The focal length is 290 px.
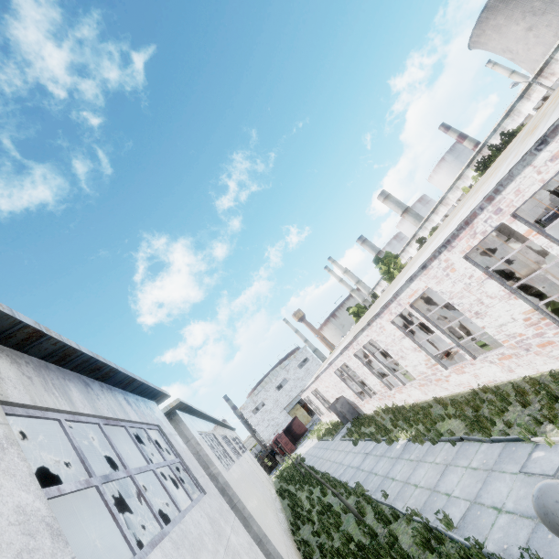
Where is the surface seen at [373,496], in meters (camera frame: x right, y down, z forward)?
(3.84, 8.88, 11.93)

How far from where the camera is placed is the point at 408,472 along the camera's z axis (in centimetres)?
1151

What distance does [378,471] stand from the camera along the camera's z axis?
45.5 feet

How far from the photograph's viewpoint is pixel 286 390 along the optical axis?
59347mm

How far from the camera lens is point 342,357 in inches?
840

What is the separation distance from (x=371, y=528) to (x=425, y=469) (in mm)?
2774

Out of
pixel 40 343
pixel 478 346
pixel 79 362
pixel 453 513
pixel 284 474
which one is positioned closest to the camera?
pixel 40 343

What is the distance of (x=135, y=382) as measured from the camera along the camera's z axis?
7.28 m

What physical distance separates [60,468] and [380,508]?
10.7 metres

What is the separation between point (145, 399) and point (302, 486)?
1962 cm

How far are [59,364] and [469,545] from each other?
9217 mm

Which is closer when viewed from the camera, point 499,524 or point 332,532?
point 499,524

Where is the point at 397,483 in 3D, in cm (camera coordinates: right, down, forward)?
(465, 807, 1154)

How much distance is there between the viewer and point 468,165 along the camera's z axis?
39472 mm

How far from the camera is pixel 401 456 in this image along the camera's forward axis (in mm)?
13196

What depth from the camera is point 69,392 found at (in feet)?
14.8

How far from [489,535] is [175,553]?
6.90m

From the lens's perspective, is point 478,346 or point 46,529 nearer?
point 46,529

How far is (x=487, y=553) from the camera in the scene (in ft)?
19.8

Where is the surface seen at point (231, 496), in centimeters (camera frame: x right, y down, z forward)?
(-175, 778, 1040)

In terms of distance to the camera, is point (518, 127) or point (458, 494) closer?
point (458, 494)

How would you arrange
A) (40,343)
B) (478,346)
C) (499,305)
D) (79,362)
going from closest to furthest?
(40,343), (79,362), (499,305), (478,346)

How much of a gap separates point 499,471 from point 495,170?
29.0 ft
